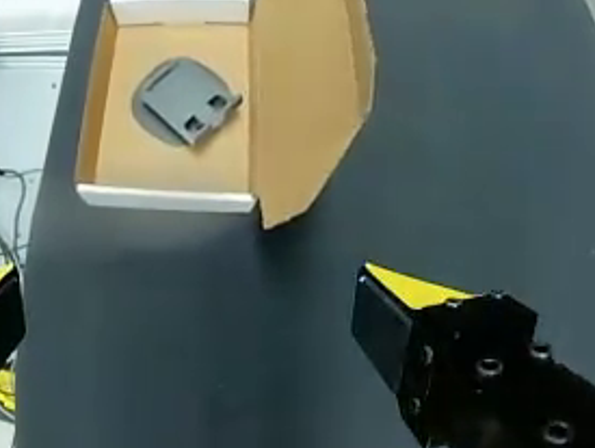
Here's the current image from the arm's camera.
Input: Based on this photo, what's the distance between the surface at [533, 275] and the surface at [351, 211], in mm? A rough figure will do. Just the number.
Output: 204
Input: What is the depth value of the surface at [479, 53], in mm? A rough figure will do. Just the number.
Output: 468
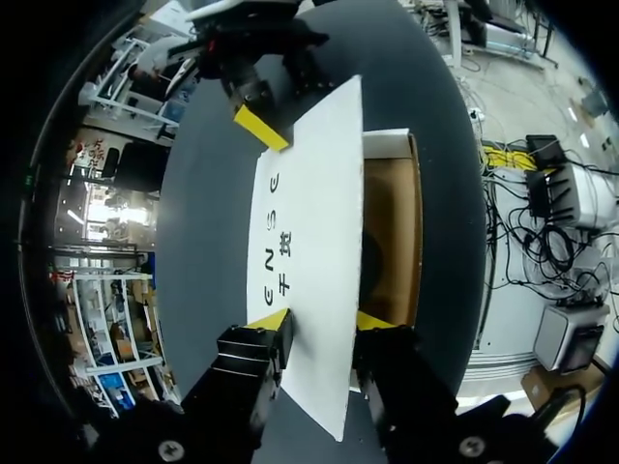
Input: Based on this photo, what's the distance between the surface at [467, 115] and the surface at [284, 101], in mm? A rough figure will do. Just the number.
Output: 237
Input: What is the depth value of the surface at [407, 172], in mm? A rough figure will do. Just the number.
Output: 158
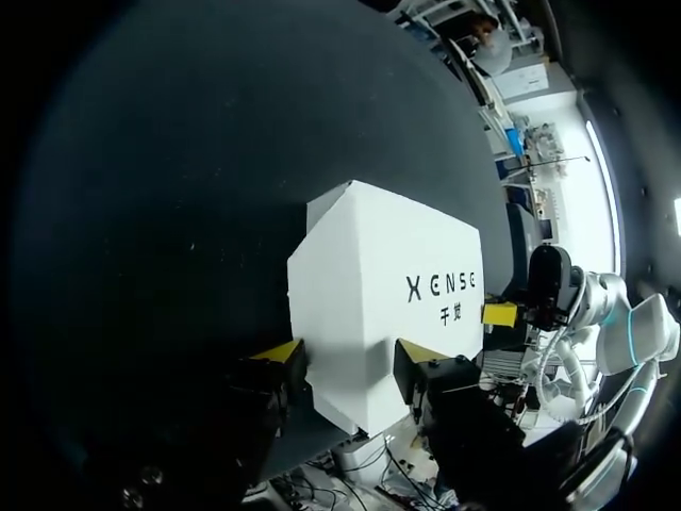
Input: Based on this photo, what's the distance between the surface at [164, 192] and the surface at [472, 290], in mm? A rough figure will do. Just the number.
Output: 267
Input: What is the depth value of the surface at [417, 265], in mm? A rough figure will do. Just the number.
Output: 136
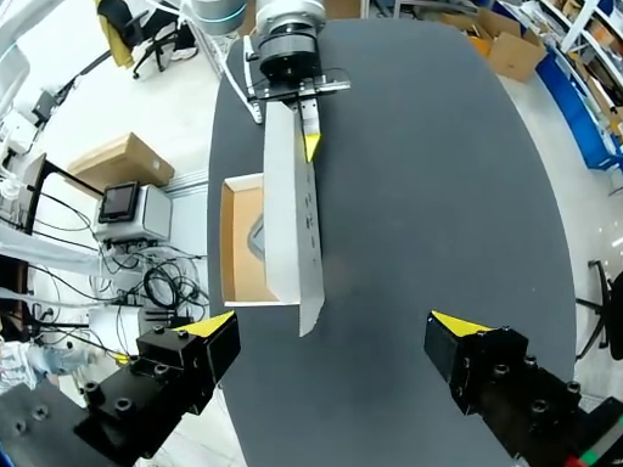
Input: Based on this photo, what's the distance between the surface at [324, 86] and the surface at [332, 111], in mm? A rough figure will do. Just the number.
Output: 170
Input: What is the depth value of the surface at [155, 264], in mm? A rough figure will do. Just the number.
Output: 1082
